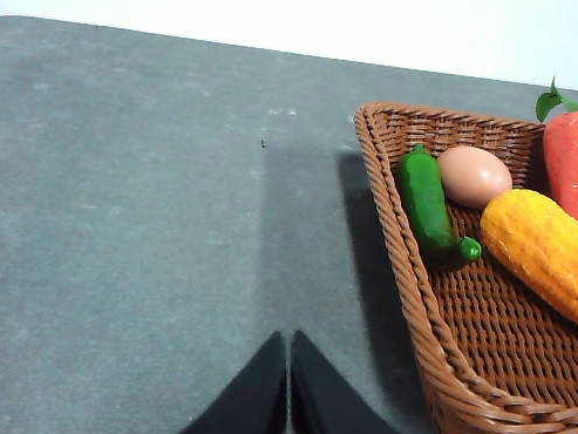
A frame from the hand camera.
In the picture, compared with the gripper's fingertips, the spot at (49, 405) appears lower.
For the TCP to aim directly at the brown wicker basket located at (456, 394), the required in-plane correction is 5.9 cm to the right and 5.5 cm down.
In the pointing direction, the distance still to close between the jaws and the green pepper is 23.3 cm.
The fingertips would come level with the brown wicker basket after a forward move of 5.2 cm.
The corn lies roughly 22.9 cm from the fingertips.
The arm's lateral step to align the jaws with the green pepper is 8.9 cm to the right.
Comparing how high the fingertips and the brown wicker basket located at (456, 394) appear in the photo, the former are higher.
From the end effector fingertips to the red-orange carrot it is 33.2 cm.
